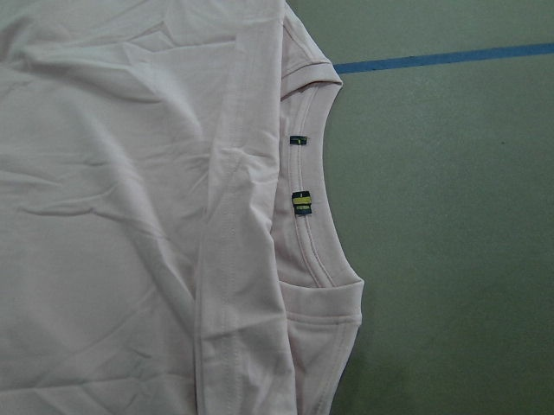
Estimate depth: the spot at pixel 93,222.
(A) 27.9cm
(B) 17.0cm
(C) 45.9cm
(A)

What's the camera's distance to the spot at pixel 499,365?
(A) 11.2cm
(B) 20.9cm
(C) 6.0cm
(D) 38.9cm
(B)

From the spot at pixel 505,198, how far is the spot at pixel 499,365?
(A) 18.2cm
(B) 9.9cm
(B)

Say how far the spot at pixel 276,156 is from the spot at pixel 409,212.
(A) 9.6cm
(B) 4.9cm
(A)

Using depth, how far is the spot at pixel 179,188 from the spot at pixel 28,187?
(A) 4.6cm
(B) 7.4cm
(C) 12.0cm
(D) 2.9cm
(C)

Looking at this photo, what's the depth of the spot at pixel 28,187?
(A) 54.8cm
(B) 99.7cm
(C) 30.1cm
(C)

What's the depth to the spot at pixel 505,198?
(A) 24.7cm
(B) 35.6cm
(A)

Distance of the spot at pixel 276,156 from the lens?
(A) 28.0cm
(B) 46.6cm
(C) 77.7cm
(A)

